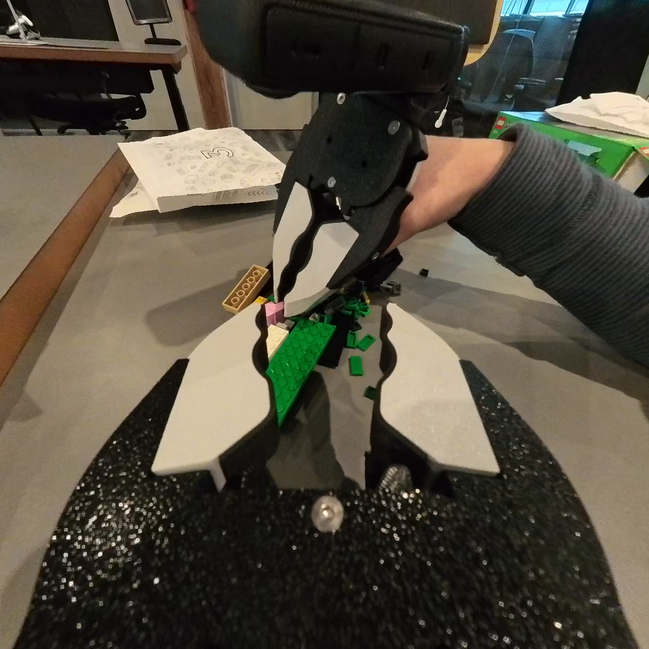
the point at (62, 372) distance from lens	186 millimetres
farther target (the point at (401, 83), the point at (77, 474))	the point at (77, 474)
viewer distance to the point at (500, 366)	211 millimetres
lens-to-point at (598, 417) distance	185 millimetres
depth diff the point at (568, 100) - the point at (113, 605)	1025 millimetres
the point at (598, 417) ↔ the point at (113, 605) distance	263 millimetres
straight-line distance the point at (62, 372) to the point at (568, 100)	1697 millimetres
